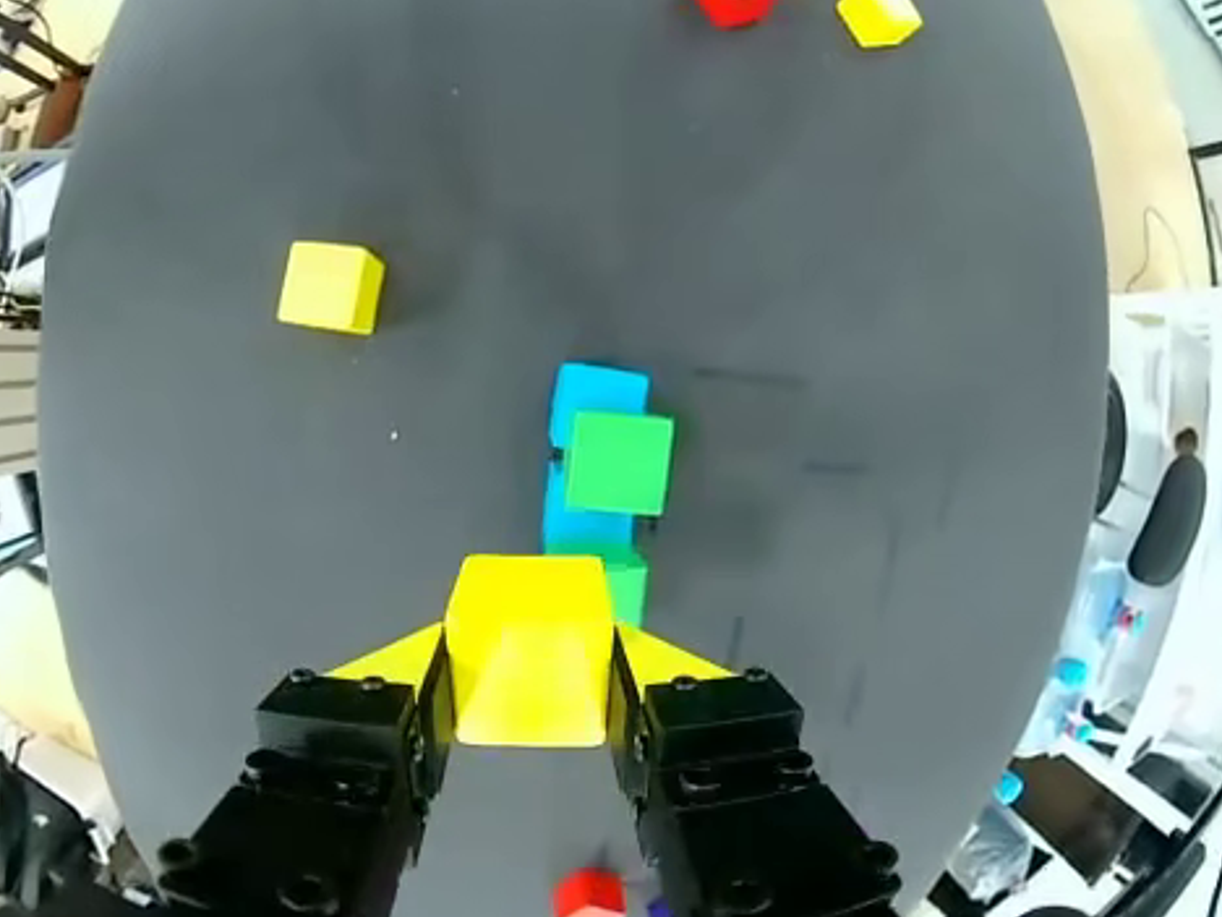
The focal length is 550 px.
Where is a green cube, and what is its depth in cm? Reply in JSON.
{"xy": [620, 463], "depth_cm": 16.5}
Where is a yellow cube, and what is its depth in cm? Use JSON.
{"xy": [533, 649], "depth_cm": 9.3}
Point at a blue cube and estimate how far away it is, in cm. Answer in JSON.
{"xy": [599, 393], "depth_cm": 19.1}
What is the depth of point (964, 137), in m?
0.213
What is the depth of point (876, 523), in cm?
23.2
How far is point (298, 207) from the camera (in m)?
0.209
